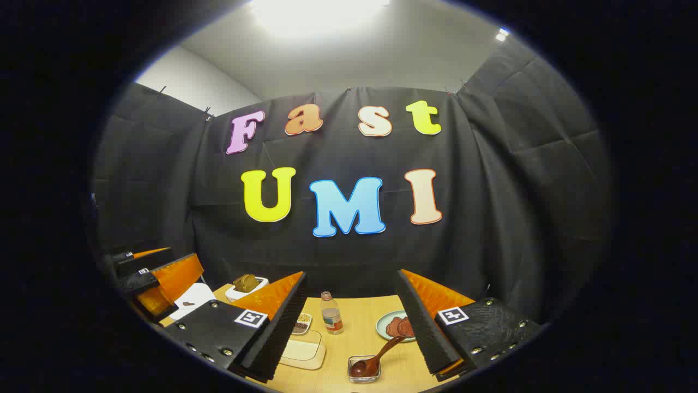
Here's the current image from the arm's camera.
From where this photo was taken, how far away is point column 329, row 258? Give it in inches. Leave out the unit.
31
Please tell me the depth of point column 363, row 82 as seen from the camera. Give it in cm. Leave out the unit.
167
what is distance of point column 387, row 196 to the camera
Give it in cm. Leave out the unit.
83
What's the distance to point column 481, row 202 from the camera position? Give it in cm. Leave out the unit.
75
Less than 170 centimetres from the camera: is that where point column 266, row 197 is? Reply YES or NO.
YES
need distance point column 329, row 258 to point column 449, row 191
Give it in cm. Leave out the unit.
72
